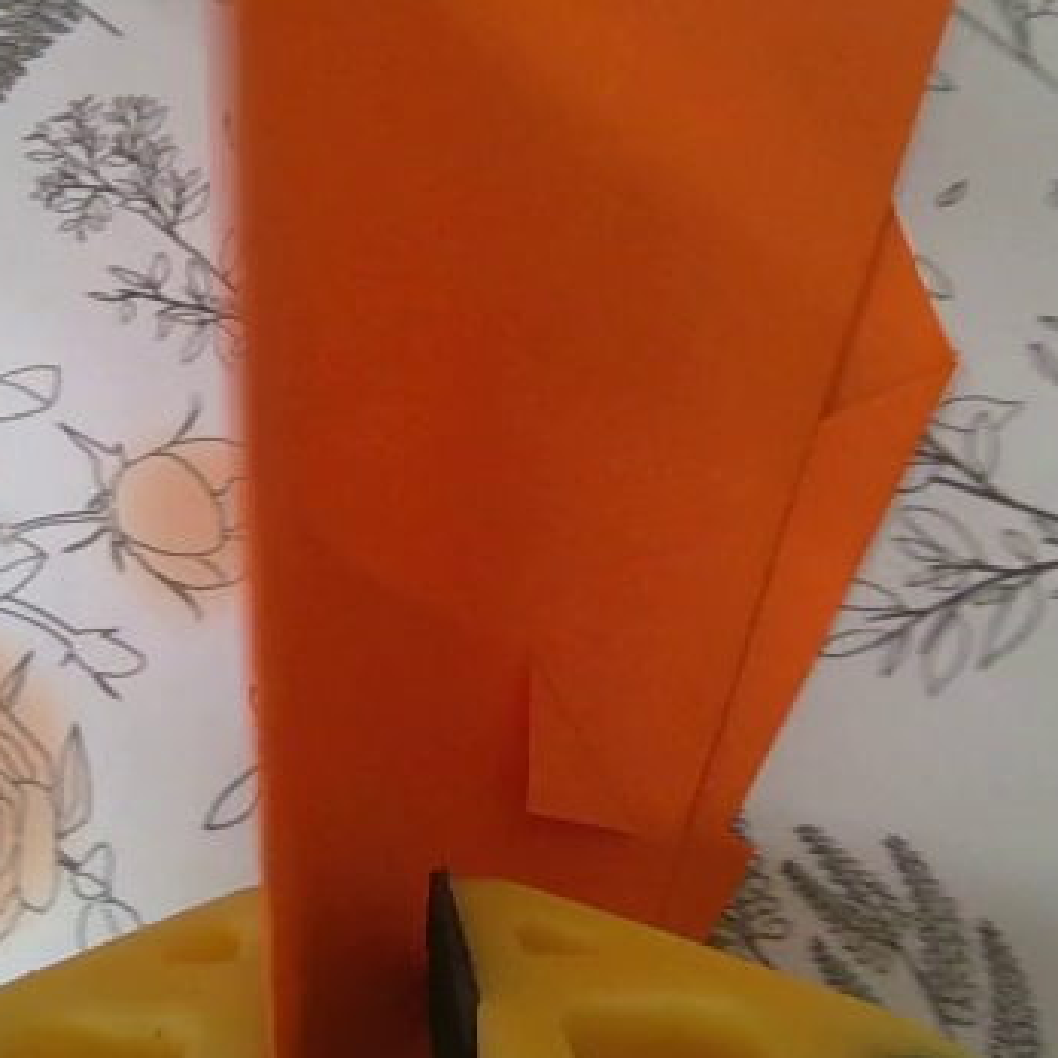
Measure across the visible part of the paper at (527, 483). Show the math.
Actual span ≈ 6.1 cm
Opposite edges: (247, 483), (898, 483)
Apparent span = 898 − 247 = 651 px
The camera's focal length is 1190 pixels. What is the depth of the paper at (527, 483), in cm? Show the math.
Depth = focal length × actual span ÷ apparent span = 1190 × 6.1 ÷ 651 = 11.2 cm
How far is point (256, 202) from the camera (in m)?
0.125
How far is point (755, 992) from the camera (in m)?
0.070
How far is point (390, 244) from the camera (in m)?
0.119
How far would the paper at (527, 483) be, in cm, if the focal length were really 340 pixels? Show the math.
Depth = focal length × actual span ÷ apparent span = 340 × 6.1 ÷ 651 = 3.2 cm
